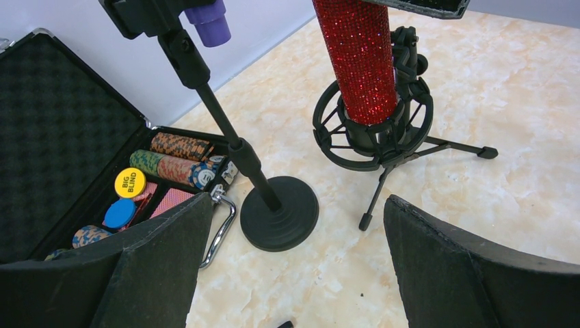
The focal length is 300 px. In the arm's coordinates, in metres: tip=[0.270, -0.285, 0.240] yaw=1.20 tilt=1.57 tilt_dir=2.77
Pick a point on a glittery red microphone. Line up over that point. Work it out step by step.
Glittery red microphone: pixel (353, 20)
Going straight down, the gripper lands at: (350, 312)
Gap right in the image ≈ 0.046 m
Gap up in the image ≈ 0.089 m
Image right, in the arm's axes = (cos(yaw), sin(yaw)) = (cos(1.20), sin(1.20)) = (0.362, 0.932)
Image up, in the arm's axes = (-sin(yaw), cos(yaw)) = (-0.932, 0.362)
Move = gap right × image right + gap up × image up = 0.046 × (0.362, 0.932) + 0.089 × (-0.932, 0.362) = (-0.066, 0.075) m
New position = tip + move = (0.270, -0.285) + (-0.066, 0.075) = (0.204, -0.210) m
Distance to move = √((-0.066)² + 0.075²) = 0.100 m
Lined up before the move (within 0.02 m)? 0.100 ≥ 0.02, so no
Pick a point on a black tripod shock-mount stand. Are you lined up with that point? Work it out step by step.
Black tripod shock-mount stand: pixel (387, 141)
Going straight down, the gripper lands at: (350, 312)
Gap right in the image ≈ 0.060 m
Gap up in the image ≈ 0.080 m
Image right, in the arm's axes = (cos(yaw), sin(yaw)) = (cos(1.20), sin(1.20)) = (0.362, 0.932)
Image up, in the arm's axes = (-sin(yaw), cos(yaw)) = (-0.932, 0.362)
Move = gap right × image right + gap up × image up = 0.060 × (0.362, 0.932) + 0.080 × (-0.932, 0.362) = (-0.053, 0.085) m
New position = tip + move = (0.270, -0.285) + (-0.053, 0.085) = (0.217, -0.200) m
Distance to move = √((-0.053)² + 0.085²) = 0.100 m
Lined up (within 0.02 m)? 0.100 ≥ 0.02, so no
